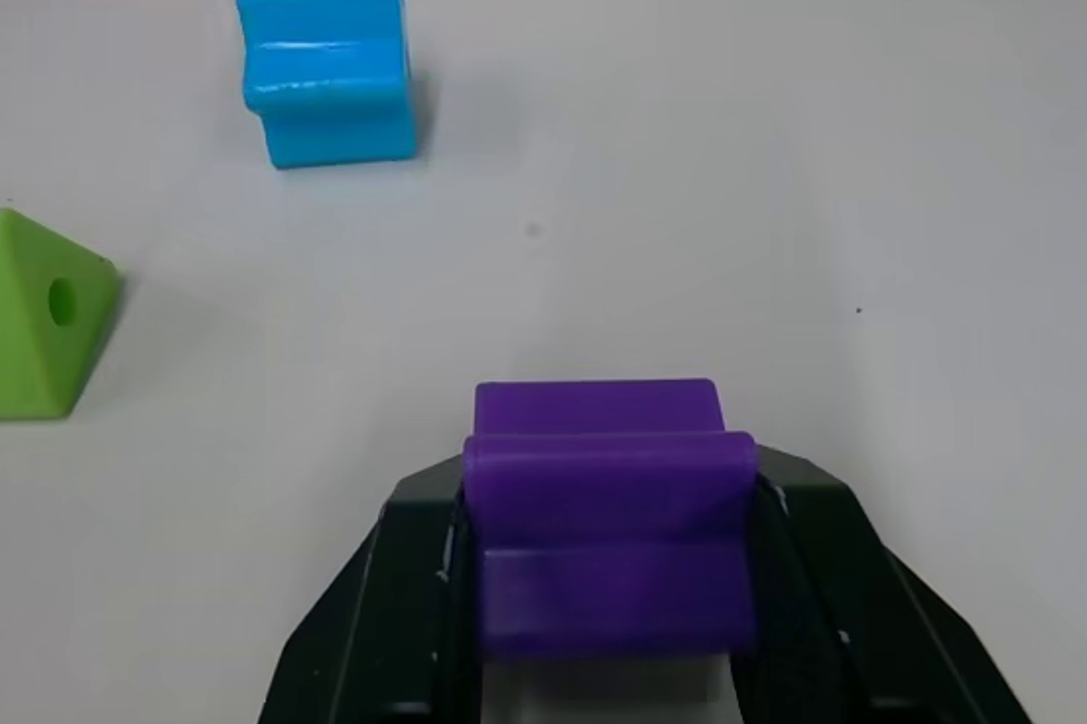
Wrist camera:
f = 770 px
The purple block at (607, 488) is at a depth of 3.1 in.
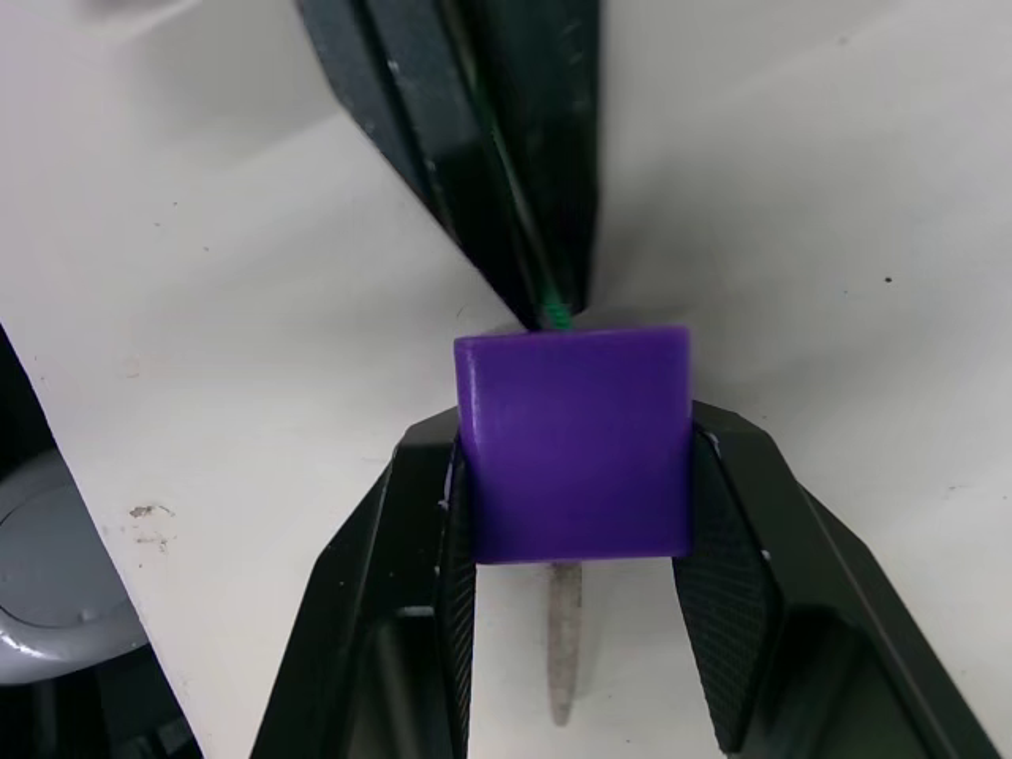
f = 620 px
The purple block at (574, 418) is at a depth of 2.9 in.
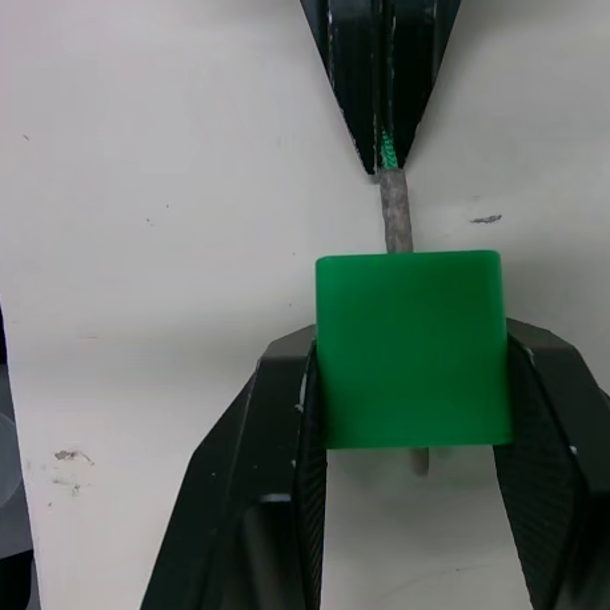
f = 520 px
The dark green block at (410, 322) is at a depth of 3.1 in.
